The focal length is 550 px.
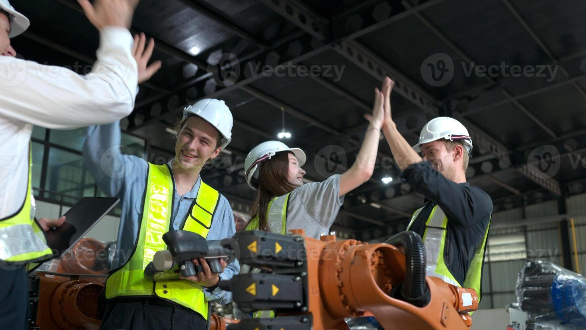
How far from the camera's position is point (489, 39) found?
448 inches

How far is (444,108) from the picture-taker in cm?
1367

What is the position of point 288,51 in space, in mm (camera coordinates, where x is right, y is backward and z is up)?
(-86, -10921, 2260)

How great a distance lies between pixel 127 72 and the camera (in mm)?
1924

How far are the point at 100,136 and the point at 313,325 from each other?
1362 millimetres

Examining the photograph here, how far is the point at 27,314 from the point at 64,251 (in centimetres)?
35

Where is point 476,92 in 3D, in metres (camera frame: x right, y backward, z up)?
(4.47, -13.27, 1.77)

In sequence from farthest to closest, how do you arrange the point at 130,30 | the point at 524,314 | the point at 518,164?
the point at 518,164, the point at 130,30, the point at 524,314

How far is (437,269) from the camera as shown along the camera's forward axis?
2.84 metres

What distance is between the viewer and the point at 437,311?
6.44 feet

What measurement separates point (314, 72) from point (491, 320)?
725 cm

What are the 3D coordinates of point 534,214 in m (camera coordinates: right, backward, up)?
(10.00, -22.34, -2.06)

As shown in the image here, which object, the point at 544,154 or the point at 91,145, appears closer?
the point at 91,145

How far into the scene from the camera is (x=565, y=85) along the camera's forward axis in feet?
43.8

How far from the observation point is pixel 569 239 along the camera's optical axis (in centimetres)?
2129

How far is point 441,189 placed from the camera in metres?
2.70

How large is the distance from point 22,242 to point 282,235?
85 cm

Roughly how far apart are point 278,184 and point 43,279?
1.67 metres

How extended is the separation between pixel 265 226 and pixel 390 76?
31.8 ft

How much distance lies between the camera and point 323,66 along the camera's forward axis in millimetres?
12074

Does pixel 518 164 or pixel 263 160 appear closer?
pixel 263 160

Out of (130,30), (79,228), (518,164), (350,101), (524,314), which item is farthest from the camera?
(518,164)

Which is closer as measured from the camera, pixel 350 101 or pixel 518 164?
pixel 350 101
